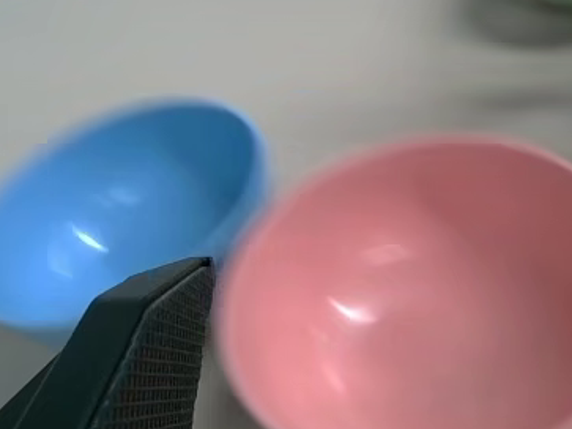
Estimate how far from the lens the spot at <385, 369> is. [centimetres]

About 22.8 cm

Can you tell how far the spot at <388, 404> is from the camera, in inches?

About 8.6 in

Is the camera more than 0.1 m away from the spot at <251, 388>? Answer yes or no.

Yes

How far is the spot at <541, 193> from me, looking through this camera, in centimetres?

About 22.1 cm

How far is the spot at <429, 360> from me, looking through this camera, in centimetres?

About 22.6 cm

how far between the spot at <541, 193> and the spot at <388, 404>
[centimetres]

About 9.5 cm

